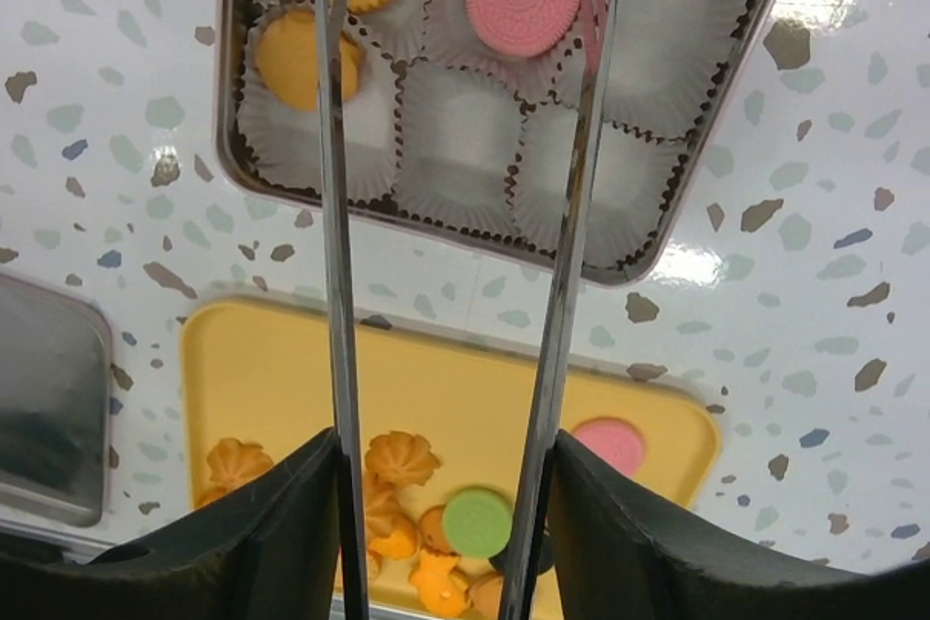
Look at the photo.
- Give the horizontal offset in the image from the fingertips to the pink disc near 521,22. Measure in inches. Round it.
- It's 1 in to the right.
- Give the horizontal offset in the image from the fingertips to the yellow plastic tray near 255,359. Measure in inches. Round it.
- It's 4 in to the left.
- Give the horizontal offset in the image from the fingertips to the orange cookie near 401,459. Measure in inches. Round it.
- It's 1 in to the left.
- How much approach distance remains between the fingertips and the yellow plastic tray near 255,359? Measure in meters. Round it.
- 0.15 m along the approach axis.
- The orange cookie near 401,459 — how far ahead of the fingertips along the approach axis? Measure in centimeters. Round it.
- Roughly 11 cm ahead of the tips.
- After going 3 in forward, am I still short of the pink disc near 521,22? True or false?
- true
